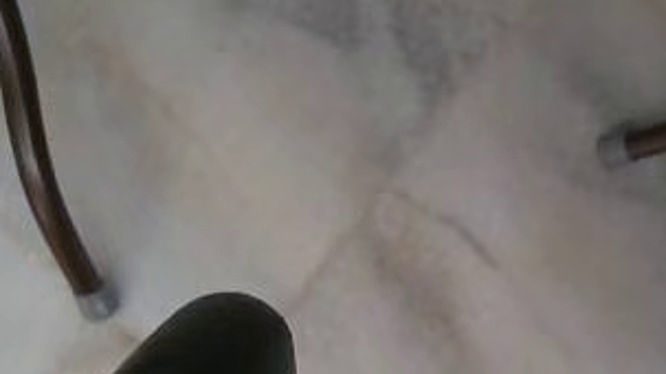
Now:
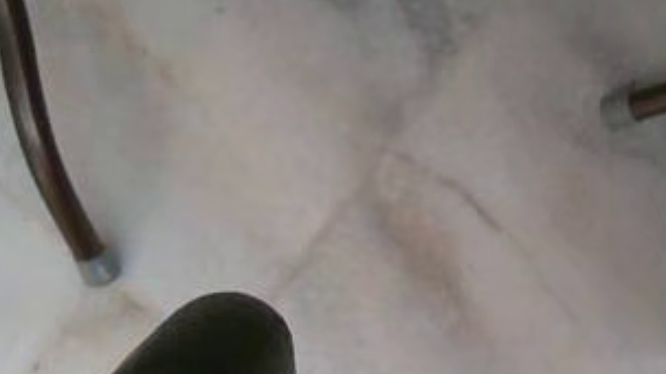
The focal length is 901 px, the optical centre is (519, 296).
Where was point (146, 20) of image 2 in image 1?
[147, 57]
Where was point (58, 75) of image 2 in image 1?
[59, 111]
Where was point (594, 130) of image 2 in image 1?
[591, 169]
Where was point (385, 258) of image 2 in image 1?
[383, 294]
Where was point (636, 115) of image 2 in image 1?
[632, 155]
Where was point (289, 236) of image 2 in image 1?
[287, 272]
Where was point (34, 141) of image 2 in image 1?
[34, 176]
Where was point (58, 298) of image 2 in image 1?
[55, 331]
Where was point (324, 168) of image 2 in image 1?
[322, 204]
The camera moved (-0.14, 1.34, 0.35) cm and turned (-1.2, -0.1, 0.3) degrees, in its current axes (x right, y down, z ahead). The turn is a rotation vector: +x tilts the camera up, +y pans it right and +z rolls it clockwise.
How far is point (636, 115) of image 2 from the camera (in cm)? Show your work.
Same point in image 1: (632, 155)
Lens distortion: small
With the camera's turn undone = (632, 155) rotated by (1.2, 0.1, -0.3) degrees = (633, 135)
Shift in y = 135 − 115 = 20 px
Pixels from centre = 135 − 296 = -161 px
Depth = (focal length × move down − pixels from centre × move ahead) / shift = (901 × 1.34 − (-161) × 0.35) / 20 = (1207.34 − (-56.35)) / 20 = 1263.69 / 20 = 63.2 cm
